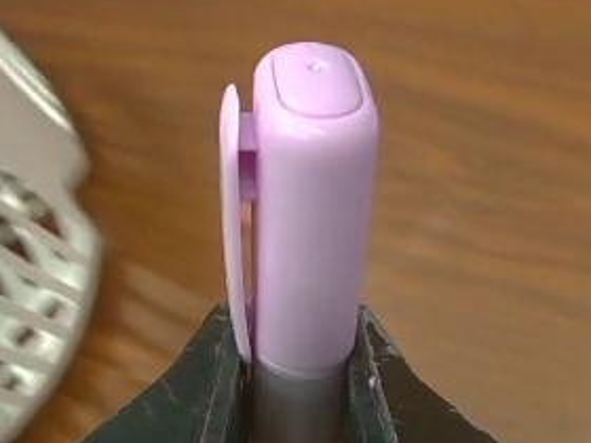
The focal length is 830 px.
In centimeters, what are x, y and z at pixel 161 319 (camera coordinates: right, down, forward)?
(-7.5, 5.5, 46.5)

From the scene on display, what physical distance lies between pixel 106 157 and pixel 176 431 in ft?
1.48

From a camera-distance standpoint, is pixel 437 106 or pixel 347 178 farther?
pixel 437 106

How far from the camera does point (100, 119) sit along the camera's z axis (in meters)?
0.54

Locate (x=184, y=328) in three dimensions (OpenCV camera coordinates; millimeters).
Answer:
(-61, 59, 458)

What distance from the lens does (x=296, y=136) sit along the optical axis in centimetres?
9.8

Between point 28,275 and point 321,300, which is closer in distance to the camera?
point 321,300

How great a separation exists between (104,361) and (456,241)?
0.677ft

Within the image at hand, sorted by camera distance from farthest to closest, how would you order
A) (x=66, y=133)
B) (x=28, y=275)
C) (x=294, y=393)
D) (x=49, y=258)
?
(x=66, y=133) > (x=49, y=258) > (x=28, y=275) > (x=294, y=393)

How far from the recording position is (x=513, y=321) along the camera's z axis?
39.9cm

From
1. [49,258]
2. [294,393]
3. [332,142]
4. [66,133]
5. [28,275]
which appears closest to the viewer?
[332,142]

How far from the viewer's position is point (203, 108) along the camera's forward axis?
51.0cm

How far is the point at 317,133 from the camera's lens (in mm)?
97

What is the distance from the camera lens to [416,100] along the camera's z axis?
46.1 cm

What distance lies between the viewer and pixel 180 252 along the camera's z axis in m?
0.48

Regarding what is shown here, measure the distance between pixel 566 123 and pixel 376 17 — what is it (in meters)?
0.13

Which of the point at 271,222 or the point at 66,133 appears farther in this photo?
the point at 66,133

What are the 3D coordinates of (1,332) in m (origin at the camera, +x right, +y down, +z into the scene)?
(-0.152, 0.057, 0.430)

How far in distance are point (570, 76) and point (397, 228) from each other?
0.12m

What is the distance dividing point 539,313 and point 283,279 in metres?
0.31

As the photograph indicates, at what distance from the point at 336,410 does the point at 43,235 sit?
0.33 meters

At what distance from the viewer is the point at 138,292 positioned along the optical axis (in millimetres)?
477

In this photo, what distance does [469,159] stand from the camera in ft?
1.43
